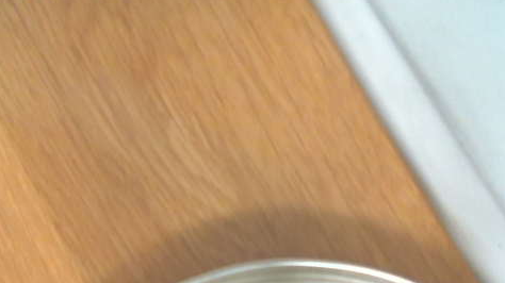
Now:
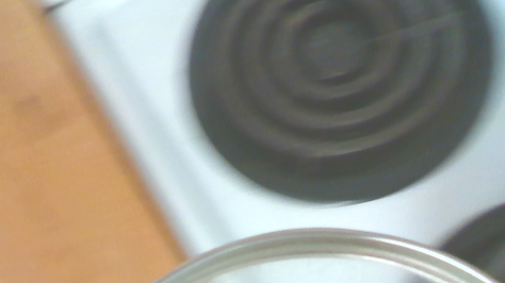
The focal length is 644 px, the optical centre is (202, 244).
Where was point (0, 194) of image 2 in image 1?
out of view
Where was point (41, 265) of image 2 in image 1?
[59, 36]
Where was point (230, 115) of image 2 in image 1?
out of view
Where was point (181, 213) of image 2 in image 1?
out of view
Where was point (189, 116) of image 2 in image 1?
out of view
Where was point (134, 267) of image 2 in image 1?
[232, 59]
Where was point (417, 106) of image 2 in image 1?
out of view
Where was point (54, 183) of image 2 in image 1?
out of view
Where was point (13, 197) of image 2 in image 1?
out of view
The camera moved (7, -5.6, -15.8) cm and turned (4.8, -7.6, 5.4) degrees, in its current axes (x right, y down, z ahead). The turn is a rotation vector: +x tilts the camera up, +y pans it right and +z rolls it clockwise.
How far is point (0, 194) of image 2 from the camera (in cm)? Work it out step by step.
Match in image 1: out of view, so can't triangulate
Depth by eye ~ 37.8 cm
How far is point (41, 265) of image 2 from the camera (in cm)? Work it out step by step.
Match in image 1: (59, 36)
Lens distortion: small
With the camera's turn undone = (59, 36) rotated by (-4.8, 7.6, -5.4) degrees = (133, 108)
Shift in y = 108 - 265 = -157 px
Pixels from centre = 108 - 244 = -136 px
Depth = (focal length * move down - pixels from centre * move ahead) / shift = (644 * (-5.6) - (-136) * (-15.8)) / (-157) = (-3606.4 - 2148.8) / (-157) = -5755.2 / (-157) = 36.7 cm
